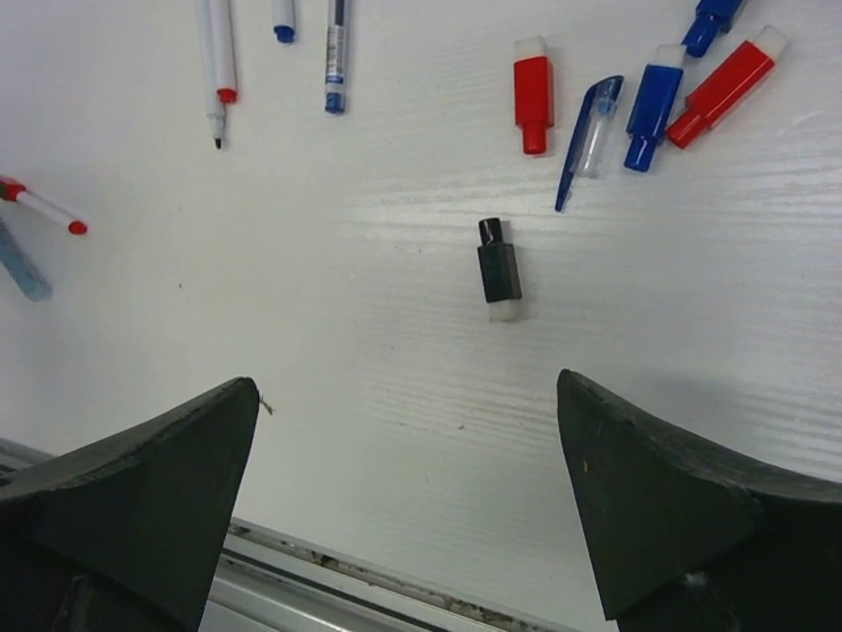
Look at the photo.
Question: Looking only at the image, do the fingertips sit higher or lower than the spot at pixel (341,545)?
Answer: In the image, the fingertips appear higher than the spot at pixel (341,545).

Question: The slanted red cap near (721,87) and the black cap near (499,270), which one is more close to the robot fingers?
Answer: The closer one is the black cap.

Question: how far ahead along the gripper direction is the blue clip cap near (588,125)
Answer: 0.096 m forward.

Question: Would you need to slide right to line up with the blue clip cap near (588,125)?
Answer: Yes.

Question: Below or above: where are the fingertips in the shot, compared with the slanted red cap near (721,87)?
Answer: The fingertips appear below the slanted red cap near (721,87) in the shot.

